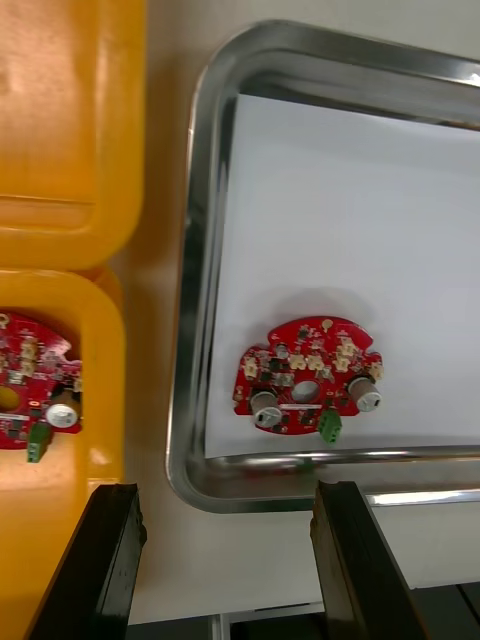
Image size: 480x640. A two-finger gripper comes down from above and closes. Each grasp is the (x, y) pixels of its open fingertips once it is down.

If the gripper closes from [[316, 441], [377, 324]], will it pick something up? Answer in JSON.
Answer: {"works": true}

